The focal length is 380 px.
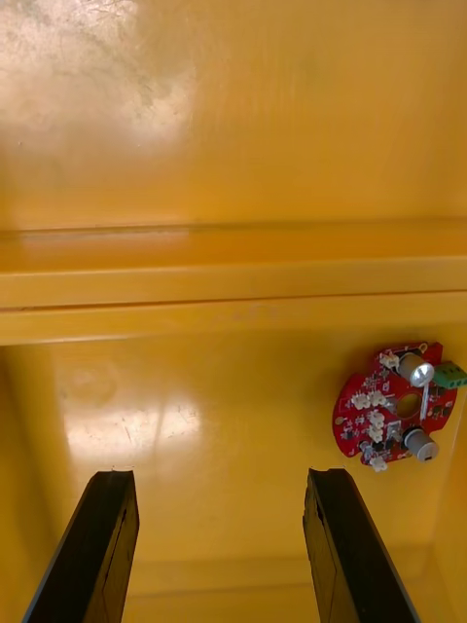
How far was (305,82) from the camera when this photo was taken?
0.612 ft

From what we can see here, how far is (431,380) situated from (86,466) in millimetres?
240

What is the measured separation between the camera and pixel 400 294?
16.1 cm

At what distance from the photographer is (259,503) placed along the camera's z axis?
0.285 metres

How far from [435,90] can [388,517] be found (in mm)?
298

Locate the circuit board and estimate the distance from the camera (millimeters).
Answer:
(395,403), 246 millimeters

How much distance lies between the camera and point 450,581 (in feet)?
0.969

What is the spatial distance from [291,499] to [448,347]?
157mm

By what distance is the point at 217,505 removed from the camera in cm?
28.4

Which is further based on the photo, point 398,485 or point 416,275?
point 398,485

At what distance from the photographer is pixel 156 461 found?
10.47 inches

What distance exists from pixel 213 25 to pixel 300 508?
314 mm

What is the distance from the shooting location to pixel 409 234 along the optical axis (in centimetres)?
18.8

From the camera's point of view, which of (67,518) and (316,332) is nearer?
(316,332)

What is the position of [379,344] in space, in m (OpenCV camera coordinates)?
(0.099, 0.027, 0.241)

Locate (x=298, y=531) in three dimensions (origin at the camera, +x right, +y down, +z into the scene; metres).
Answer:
(0.058, 0.181, 0.299)

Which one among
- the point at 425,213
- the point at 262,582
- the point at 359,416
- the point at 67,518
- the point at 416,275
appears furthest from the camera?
the point at 262,582

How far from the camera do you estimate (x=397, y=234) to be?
0.189 metres
